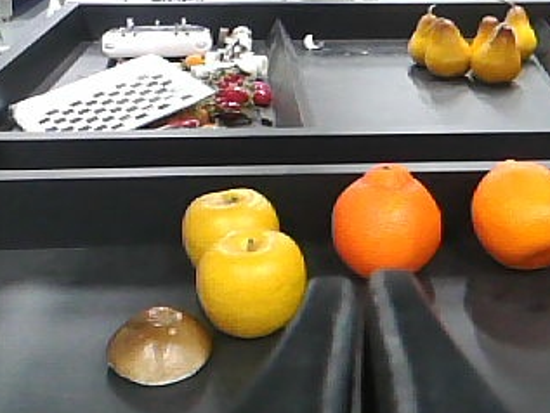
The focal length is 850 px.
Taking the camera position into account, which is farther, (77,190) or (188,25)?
(188,25)

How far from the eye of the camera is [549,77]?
1309 millimetres

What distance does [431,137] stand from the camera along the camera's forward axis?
886 millimetres

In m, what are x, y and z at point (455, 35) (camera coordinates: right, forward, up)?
(0.277, 1.286, 0.262)

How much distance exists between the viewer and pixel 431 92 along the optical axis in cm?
123.4

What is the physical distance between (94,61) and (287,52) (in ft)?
1.086

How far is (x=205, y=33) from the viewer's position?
4.548 feet

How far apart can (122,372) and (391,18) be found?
1056 mm

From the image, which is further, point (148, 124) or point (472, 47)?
point (472, 47)

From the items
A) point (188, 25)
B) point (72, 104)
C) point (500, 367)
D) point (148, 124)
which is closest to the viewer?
point (500, 367)

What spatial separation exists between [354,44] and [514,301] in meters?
0.881

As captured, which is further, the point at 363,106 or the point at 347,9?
the point at 347,9

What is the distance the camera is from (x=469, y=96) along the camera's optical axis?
1.222m

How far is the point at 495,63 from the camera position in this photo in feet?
4.070

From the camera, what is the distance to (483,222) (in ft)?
2.384

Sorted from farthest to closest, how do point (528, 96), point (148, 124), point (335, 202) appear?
1. point (528, 96)
2. point (148, 124)
3. point (335, 202)

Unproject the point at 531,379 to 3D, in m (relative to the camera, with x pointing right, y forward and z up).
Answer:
(0.180, 0.606, -0.121)

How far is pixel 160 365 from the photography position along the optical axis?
2.027ft

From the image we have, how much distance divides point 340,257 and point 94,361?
0.709 feet

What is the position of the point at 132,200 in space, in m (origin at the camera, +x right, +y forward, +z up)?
(-0.127, 0.799, 0.006)

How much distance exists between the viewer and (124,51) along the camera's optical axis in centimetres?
134.6

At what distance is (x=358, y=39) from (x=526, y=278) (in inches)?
34.65

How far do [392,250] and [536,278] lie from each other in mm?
138
